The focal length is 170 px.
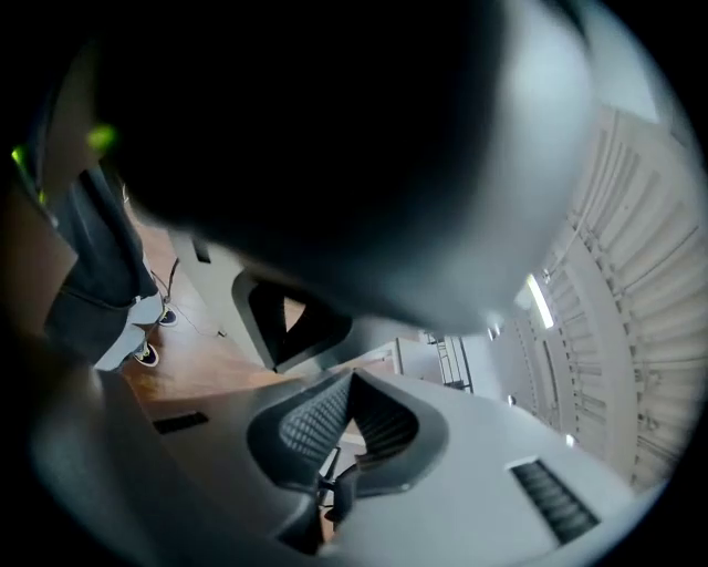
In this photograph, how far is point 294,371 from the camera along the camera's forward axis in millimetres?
112

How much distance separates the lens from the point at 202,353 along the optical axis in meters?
0.723

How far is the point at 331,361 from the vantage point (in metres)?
0.106

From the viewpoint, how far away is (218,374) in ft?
2.458

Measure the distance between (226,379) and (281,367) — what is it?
1.101 metres

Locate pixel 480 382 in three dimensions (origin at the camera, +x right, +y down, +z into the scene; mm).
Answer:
(5155, 4105, 5184)

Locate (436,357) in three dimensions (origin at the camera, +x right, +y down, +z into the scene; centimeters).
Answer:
(104.2, 95.2, 186.8)

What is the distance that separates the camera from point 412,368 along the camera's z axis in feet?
3.742

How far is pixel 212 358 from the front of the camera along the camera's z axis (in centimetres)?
76.5

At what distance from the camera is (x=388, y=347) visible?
1.144 m

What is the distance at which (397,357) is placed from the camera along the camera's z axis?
1066 mm

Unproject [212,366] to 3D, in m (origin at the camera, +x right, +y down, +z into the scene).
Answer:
(-0.819, 0.496, 0.745)

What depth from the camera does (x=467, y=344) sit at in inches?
244.24
